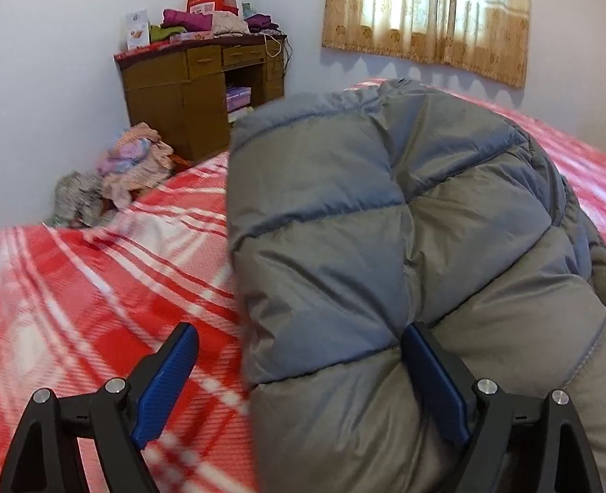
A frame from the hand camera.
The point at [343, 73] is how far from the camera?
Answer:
~76.7 inches
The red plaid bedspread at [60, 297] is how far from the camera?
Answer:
~6.2 inches
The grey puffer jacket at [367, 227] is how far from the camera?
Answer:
~4.6 inches
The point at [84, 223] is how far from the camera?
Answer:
~46.7 inches
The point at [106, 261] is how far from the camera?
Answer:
~8.0 inches
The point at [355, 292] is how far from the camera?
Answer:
~4.0 inches
